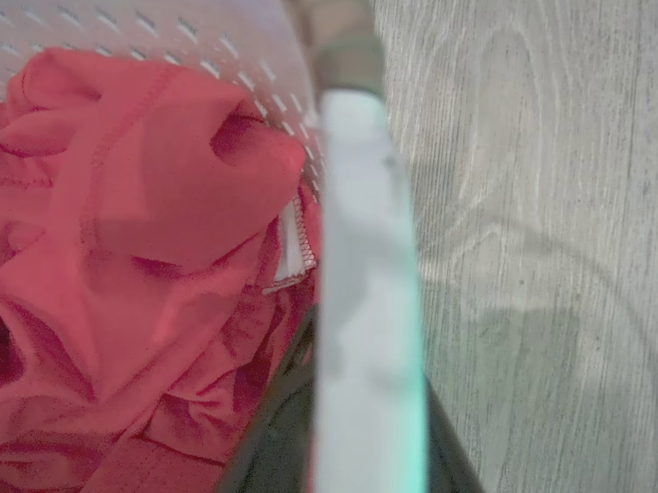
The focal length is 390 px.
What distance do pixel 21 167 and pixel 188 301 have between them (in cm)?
8.7

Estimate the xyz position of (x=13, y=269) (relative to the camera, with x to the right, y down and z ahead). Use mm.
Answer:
(-110, 8, 138)

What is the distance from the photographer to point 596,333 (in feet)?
0.64

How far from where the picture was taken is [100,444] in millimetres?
150

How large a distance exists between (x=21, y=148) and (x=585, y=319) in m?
0.26

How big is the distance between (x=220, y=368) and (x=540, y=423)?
16.4 centimetres

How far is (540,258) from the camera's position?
197mm

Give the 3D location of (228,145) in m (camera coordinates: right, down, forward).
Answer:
(-0.032, -0.032, 0.126)

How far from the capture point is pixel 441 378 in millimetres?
202

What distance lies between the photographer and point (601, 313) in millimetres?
194

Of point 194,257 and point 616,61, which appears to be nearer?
point 194,257

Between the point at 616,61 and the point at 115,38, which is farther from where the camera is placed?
the point at 616,61

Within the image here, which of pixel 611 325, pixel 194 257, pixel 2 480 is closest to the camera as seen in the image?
pixel 194 257

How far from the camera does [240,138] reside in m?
0.13

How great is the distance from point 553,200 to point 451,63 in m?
0.09

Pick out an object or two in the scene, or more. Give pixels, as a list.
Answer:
- pale band (365, 243)

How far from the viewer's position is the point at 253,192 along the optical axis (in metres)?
0.12

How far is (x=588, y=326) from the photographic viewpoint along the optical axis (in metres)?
0.19
